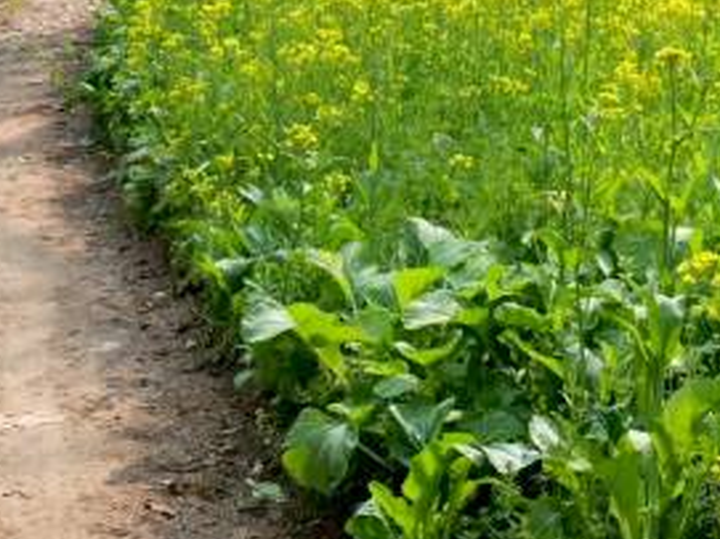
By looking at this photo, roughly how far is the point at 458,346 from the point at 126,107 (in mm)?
6007

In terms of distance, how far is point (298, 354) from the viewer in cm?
598

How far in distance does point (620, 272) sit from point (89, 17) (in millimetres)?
12433

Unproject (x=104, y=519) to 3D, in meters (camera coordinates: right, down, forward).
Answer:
(-0.91, 0.90, 5.78)

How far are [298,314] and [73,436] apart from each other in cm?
160

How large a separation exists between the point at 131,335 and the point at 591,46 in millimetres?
2597

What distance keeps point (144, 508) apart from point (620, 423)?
2147 millimetres

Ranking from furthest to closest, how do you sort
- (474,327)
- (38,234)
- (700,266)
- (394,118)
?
1. (38,234)
2. (394,118)
3. (474,327)
4. (700,266)

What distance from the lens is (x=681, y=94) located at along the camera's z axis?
6.86 meters

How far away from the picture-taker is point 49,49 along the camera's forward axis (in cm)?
1497

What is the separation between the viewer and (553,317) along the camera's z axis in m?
4.88

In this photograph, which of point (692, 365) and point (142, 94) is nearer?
point (692, 365)

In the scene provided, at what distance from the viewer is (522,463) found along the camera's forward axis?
4.55 meters

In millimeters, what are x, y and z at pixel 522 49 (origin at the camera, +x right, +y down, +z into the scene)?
(783, -1073, 7983)

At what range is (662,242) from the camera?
16.2 ft

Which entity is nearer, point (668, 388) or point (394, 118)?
point (668, 388)

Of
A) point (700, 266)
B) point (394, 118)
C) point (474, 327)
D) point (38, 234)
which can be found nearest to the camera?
point (700, 266)

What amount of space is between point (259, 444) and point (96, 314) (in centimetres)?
189

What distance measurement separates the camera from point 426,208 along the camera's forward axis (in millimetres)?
6673

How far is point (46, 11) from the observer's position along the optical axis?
57.3ft

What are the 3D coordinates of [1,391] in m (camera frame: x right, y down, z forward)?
(-1.54, 0.53, 6.86)

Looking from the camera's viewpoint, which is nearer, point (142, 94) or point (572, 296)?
point (572, 296)

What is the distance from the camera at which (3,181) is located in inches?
401
